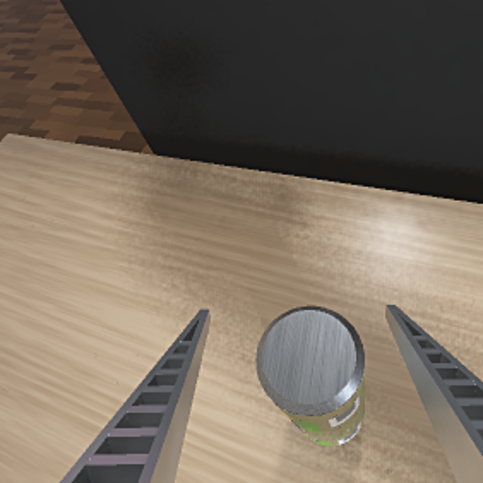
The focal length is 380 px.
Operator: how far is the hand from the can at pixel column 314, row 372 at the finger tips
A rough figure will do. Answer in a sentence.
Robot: That's about 0.03 meters.
